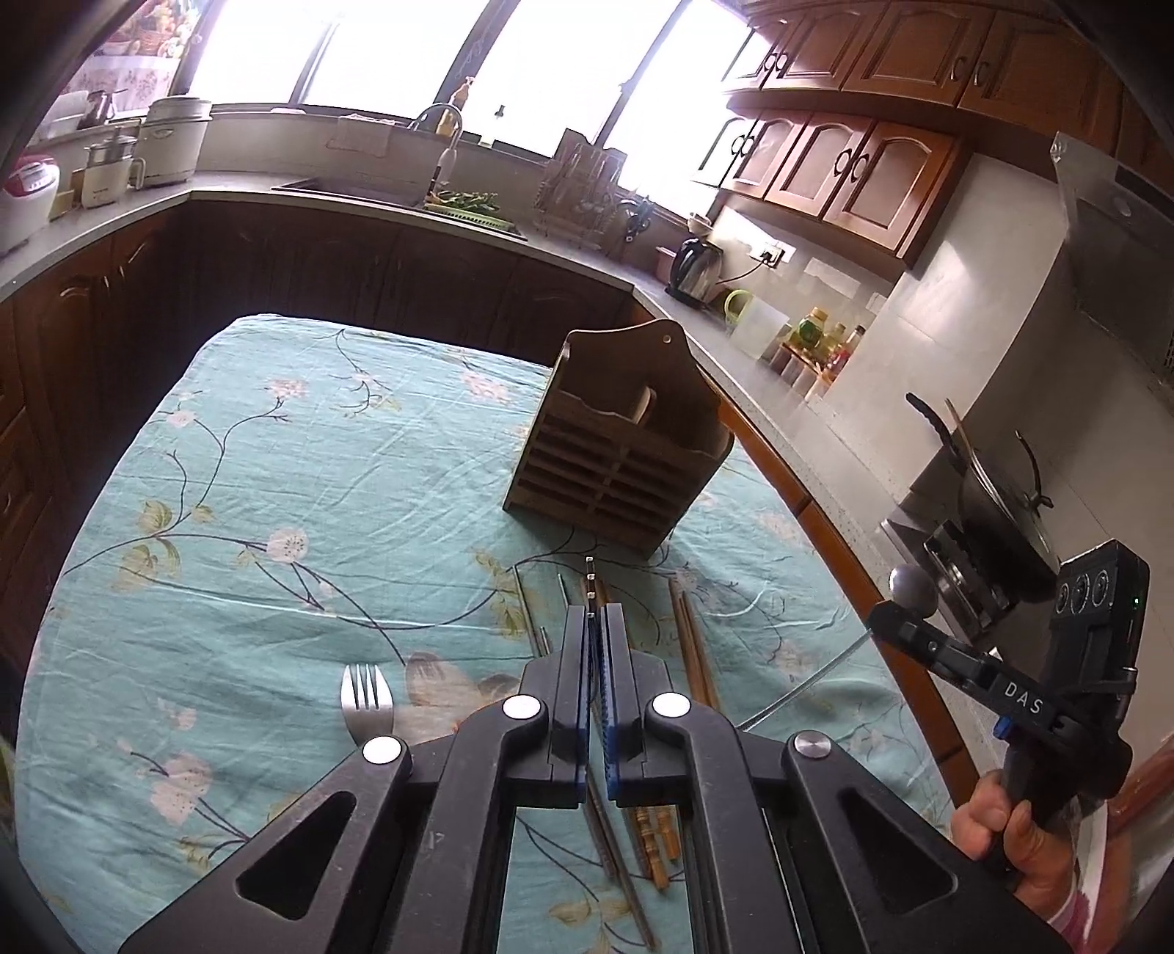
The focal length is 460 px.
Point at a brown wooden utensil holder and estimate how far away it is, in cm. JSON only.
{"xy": [621, 448], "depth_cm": 36.9}
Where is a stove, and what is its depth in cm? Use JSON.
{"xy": [964, 580], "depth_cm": 64.4}
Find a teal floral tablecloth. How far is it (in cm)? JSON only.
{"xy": [279, 470], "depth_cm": 31.4}
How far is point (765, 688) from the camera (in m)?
0.375
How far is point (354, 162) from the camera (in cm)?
116.7
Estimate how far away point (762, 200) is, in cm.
127.8
